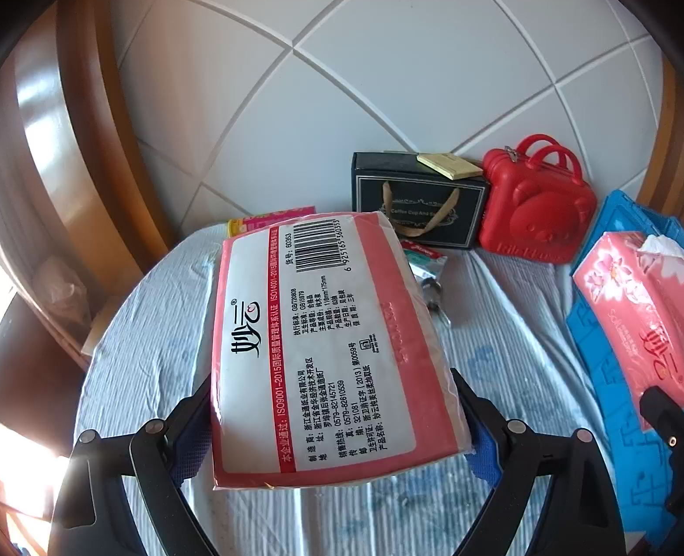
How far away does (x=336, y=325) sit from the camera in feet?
0.29

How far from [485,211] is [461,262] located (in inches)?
4.97

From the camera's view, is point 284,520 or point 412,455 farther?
point 284,520

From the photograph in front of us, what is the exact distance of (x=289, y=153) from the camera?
587mm

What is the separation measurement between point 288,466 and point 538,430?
44.4cm

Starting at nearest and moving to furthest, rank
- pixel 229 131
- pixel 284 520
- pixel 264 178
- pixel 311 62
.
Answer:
1. pixel 284 520
2. pixel 311 62
3. pixel 229 131
4. pixel 264 178

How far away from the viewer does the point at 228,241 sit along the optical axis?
12.7 cm

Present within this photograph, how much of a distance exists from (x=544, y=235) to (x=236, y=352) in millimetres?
616

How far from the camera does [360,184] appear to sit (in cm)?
50.7

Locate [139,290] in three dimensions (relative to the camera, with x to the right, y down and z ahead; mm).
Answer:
(-511, 23, 544)

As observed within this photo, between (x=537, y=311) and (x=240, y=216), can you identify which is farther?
(x=240, y=216)

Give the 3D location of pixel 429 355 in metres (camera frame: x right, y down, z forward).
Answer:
(0.029, 0.025, 0.083)

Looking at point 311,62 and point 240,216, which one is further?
point 240,216

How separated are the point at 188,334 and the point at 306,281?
462mm

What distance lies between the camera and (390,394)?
0.246 ft

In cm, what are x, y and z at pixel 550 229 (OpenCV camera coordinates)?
(44.8, -11.2, 44.8)

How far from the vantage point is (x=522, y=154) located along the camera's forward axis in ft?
1.44

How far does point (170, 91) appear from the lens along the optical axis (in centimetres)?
44.0

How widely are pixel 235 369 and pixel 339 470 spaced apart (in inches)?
1.88

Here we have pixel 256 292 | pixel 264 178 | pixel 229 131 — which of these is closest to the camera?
pixel 256 292

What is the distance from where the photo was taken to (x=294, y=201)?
684mm

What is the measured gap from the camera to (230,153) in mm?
583

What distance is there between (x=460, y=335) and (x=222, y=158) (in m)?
0.67
